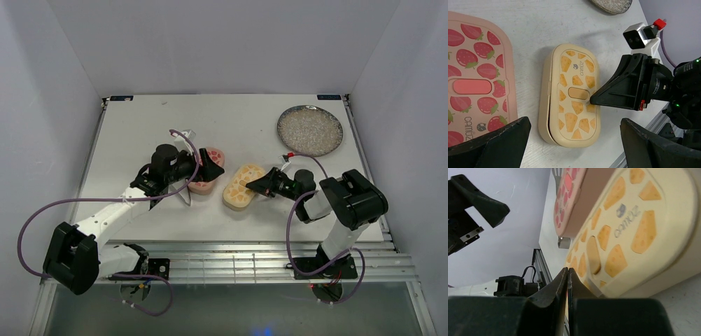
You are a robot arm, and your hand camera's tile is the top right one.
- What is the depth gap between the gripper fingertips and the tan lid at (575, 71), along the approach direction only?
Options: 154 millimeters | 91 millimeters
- 154 millimeters
